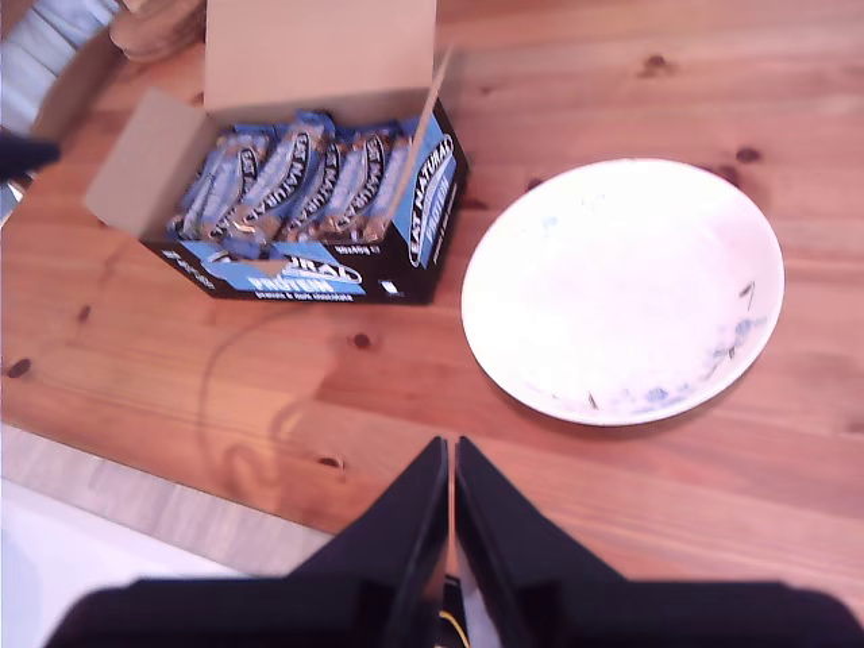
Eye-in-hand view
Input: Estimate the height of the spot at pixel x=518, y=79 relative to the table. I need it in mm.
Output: 0 mm.
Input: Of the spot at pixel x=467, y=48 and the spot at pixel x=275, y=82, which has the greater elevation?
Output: The spot at pixel x=275, y=82.
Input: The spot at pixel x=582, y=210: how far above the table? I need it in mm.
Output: 18 mm.
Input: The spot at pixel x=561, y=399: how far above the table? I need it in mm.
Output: 16 mm.
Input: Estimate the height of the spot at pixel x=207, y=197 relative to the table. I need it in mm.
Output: 71 mm.
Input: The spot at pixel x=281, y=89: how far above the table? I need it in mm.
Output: 97 mm.
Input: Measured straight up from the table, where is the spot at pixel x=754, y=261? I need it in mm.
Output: 25 mm.
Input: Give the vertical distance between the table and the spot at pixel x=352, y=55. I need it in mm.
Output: 105 mm.
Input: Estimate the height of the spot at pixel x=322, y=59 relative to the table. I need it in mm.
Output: 106 mm.
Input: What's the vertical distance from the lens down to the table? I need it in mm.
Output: 372 mm.
